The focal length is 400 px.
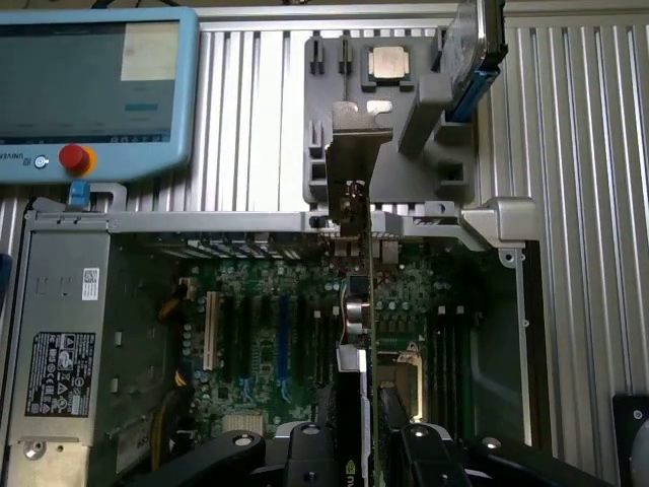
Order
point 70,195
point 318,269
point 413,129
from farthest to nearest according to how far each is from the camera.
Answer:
point 318,269 > point 413,129 > point 70,195

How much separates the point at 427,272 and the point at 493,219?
0.151 m

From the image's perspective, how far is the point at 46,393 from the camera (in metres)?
0.307

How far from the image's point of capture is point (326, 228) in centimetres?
31.5

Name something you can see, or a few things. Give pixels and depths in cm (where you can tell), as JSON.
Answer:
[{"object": "green motherboard", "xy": [266, 316], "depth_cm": 45.2}, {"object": "gpu", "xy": [357, 254]}, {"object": "teach pendant", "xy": [91, 85], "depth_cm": 49.2}]

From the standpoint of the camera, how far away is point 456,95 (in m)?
0.423

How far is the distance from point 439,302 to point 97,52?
521 millimetres

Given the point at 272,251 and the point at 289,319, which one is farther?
the point at 289,319

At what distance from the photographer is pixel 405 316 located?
448mm

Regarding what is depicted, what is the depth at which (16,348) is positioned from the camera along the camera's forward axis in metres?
0.312

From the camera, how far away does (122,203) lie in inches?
14.04

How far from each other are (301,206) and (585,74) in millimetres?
400

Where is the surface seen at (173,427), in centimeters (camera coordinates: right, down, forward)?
(-16.2, 19.4, 42.7)

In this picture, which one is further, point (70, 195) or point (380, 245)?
point (380, 245)

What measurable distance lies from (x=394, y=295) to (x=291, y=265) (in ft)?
0.404

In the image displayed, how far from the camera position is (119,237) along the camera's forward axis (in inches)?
13.22

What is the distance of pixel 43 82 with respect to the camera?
0.495 m

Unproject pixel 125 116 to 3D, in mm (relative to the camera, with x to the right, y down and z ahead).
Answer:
(-241, -161, 481)
